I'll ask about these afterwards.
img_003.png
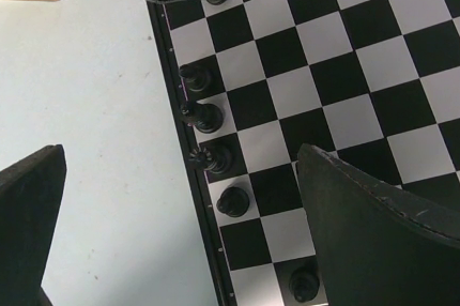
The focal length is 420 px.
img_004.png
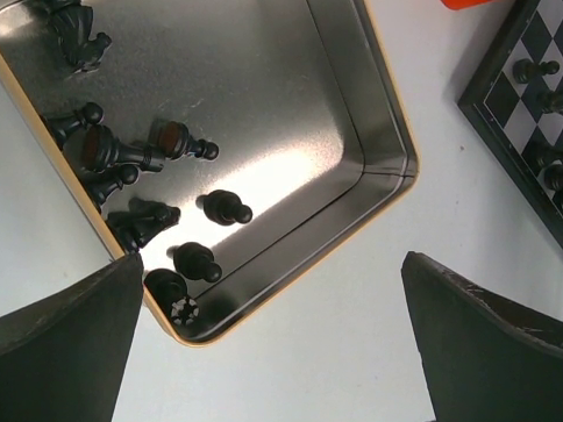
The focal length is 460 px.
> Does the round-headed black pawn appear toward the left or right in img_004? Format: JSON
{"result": "left"}
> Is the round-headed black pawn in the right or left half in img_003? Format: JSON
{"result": "right"}
